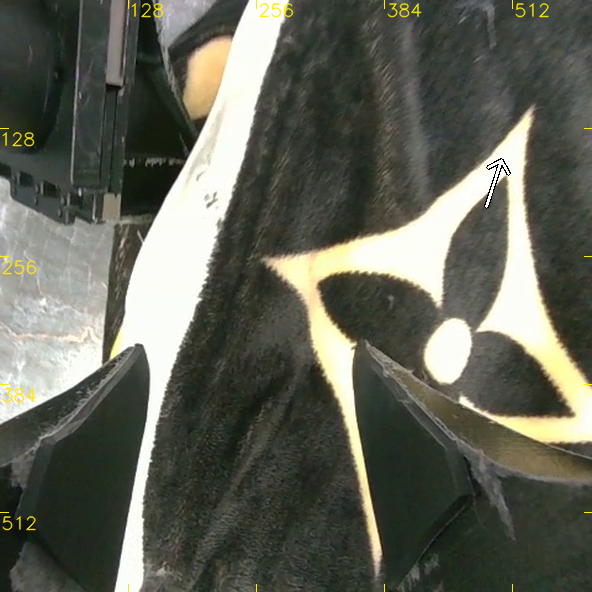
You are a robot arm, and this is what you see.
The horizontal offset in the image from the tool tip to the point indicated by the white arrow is 104mm to the right.
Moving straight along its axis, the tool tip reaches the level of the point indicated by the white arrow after 104mm.
